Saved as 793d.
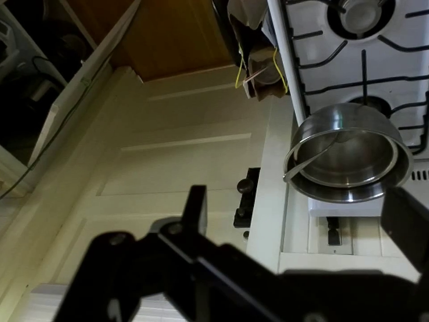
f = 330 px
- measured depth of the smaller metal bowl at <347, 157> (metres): 0.63
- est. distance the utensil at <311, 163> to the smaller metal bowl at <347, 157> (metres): 0.07
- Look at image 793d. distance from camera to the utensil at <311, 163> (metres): 0.63
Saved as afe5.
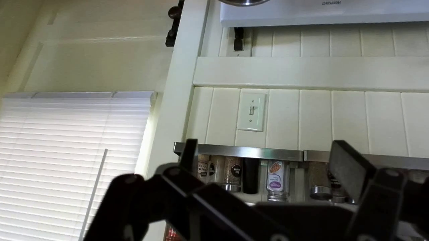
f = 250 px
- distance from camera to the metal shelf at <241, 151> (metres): 0.60
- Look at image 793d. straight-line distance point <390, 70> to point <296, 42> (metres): 0.17
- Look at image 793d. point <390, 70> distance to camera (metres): 0.55
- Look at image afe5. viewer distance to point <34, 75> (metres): 1.06
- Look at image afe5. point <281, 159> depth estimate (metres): 0.58
